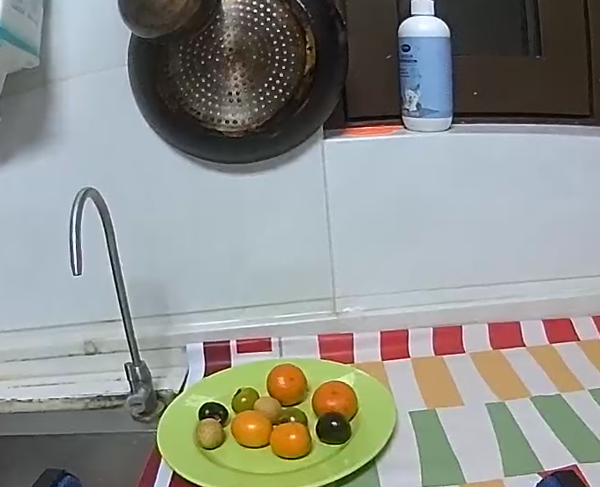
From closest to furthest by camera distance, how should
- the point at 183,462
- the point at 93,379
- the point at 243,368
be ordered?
1. the point at 183,462
2. the point at 243,368
3. the point at 93,379

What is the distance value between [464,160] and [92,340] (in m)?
0.493

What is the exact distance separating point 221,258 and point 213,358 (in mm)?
118

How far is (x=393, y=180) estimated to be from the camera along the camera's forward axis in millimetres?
599

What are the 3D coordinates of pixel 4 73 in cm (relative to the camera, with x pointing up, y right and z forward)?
(19.0, -30.9, 49.6)

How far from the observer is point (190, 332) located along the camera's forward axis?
2.065 ft

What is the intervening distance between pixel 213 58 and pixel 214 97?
40mm

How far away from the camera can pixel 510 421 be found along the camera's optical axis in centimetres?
45.9

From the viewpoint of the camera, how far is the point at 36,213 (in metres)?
0.598

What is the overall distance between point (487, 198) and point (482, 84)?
0.499ft

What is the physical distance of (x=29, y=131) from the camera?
57.0 centimetres

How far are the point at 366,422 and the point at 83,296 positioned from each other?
14.88 inches

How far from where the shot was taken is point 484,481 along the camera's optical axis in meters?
0.384

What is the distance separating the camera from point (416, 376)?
0.561 m

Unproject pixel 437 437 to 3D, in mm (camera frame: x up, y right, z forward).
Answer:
(-170, 123, 450)

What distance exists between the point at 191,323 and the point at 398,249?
0.259 meters

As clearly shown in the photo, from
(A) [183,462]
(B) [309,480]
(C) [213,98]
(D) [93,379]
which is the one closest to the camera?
(B) [309,480]

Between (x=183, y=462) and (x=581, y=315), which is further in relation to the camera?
(x=581, y=315)

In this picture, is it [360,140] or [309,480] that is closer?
[309,480]

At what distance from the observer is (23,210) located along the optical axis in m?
0.595

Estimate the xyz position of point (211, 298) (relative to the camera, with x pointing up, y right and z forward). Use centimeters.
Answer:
(-6.4, -10.5, 63.1)

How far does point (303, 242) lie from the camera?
61.6 centimetres

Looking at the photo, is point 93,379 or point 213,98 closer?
point 213,98
